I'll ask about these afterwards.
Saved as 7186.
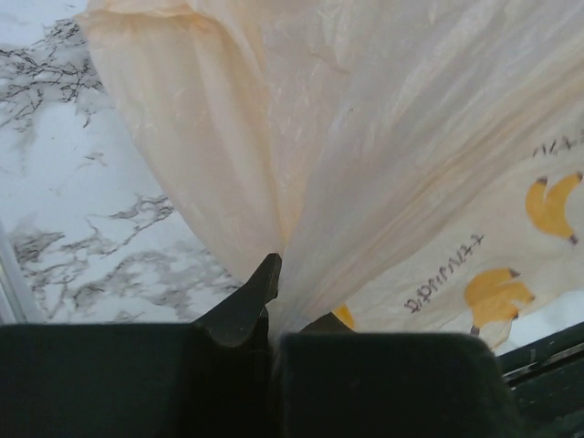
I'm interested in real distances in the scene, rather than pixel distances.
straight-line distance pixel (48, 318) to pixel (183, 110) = 19.8 cm
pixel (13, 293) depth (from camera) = 28.1 cm
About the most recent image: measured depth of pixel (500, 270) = 28.0 cm
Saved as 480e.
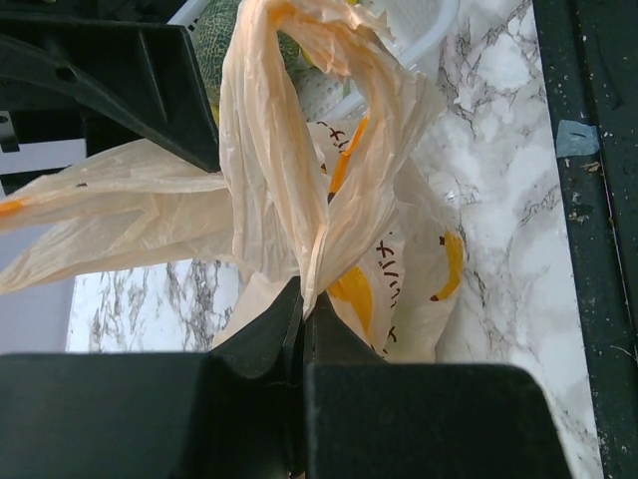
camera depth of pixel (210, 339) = 47.0 cm
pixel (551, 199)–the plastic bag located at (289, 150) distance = 28.1 cm
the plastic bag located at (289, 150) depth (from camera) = 10.9 cm
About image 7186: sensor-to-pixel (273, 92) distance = 26.1 cm
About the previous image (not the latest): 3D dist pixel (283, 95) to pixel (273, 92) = 0.8 cm
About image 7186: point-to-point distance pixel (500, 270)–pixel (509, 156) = 8.9 cm
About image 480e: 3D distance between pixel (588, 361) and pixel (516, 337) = 4.9 cm
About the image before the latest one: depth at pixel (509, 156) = 26.0 cm
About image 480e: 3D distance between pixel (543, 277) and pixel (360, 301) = 18.9 cm
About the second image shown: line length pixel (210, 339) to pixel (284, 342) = 41.3 cm
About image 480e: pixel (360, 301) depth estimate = 19.6 cm
